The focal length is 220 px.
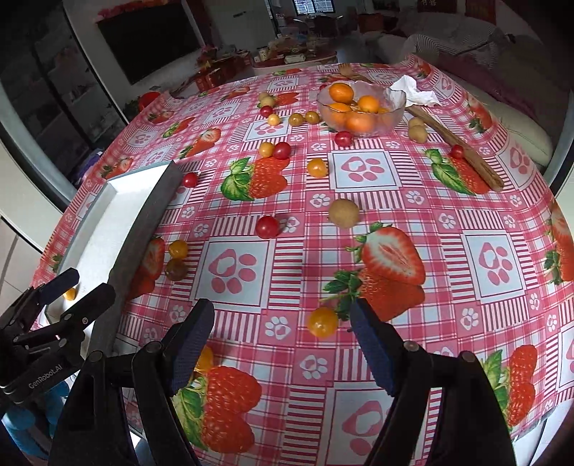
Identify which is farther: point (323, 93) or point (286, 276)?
point (323, 93)

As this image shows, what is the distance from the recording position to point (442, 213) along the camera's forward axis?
16.9 cm

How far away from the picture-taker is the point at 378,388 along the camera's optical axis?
0.115 metres

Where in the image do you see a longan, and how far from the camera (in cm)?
(343, 212), 17.1 cm

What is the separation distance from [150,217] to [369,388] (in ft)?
0.917

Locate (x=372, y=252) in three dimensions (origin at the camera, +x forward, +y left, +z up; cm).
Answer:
(16.9, -7.4, -0.6)

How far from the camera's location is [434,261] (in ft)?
0.493

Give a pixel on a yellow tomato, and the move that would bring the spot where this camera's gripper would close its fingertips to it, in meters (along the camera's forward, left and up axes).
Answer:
[322,322], offset (0.007, -0.026, -0.014)

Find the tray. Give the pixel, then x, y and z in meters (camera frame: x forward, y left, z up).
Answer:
[108, 212], at (0.316, 0.323, 0.062)

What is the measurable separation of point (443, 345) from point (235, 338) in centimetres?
15.9

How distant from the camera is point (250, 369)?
14.4 centimetres

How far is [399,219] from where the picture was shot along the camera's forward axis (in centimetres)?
17.7

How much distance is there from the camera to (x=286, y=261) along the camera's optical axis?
0.603 ft

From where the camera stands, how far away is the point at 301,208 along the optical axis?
8.23 inches

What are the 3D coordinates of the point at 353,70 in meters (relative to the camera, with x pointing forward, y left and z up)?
(0.410, -0.185, 0.445)

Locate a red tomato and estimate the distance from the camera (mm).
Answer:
(267, 226), 188 mm

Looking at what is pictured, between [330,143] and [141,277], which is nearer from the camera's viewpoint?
[141,277]

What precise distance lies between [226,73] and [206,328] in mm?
3600

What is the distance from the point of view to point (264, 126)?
1.044ft

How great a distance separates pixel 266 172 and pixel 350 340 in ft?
0.655

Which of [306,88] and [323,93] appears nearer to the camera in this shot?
[323,93]

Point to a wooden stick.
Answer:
(453, 140)
